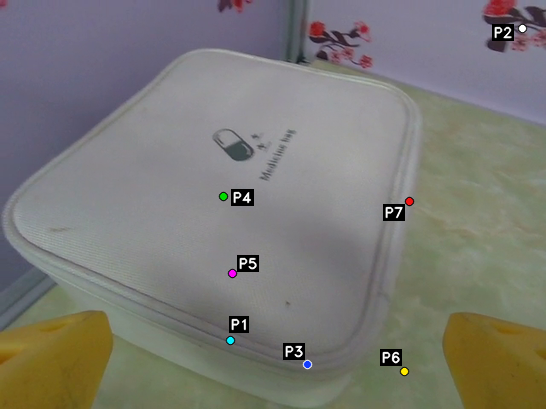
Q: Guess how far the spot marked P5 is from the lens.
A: 0.171 meters
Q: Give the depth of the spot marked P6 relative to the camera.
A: 0.225 meters
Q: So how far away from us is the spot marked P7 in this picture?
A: 0.213 meters
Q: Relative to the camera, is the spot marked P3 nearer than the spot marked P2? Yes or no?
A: yes
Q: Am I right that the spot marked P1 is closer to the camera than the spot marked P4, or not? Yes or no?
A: yes
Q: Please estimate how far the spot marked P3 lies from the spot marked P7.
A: 0.121 meters
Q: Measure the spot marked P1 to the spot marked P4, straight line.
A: 0.086 meters
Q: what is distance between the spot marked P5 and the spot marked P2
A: 0.457 meters
